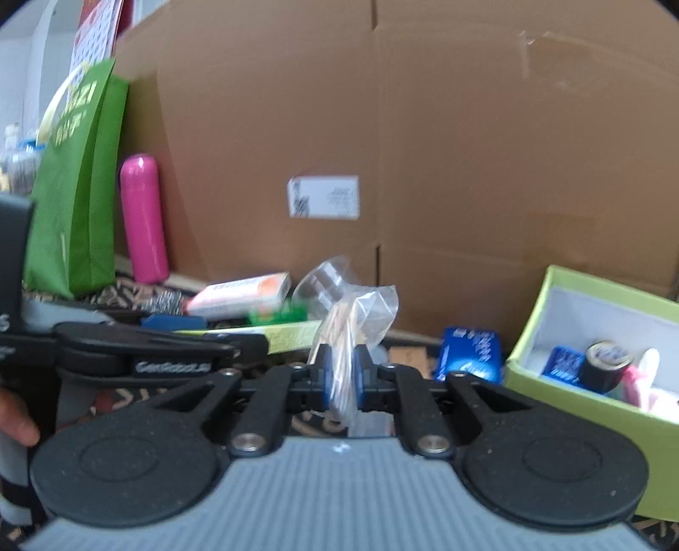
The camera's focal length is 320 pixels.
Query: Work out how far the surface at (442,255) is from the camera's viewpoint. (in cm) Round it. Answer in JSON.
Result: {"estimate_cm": 30}
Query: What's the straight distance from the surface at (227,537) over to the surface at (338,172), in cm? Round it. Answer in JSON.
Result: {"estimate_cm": 31}
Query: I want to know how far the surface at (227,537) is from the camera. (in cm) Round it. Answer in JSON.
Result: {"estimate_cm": 4}
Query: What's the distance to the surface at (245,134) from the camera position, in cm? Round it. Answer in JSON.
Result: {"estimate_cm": 33}
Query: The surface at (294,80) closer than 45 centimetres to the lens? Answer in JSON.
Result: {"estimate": true}
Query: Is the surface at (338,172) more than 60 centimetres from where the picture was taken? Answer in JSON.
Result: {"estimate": false}
